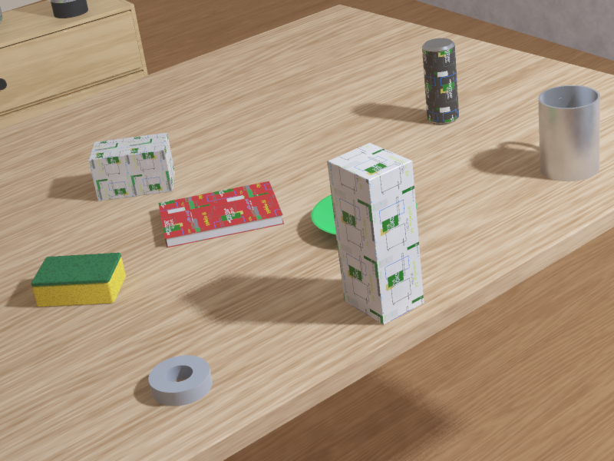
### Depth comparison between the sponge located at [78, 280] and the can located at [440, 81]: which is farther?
can

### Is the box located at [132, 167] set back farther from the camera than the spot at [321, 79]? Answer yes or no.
No.

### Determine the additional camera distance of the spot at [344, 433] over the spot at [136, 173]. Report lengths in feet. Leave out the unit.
2.6

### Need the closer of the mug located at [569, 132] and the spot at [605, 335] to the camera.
mug located at [569, 132]

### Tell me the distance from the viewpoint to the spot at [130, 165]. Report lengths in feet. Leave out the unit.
5.6

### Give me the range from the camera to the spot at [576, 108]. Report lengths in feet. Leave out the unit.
5.1

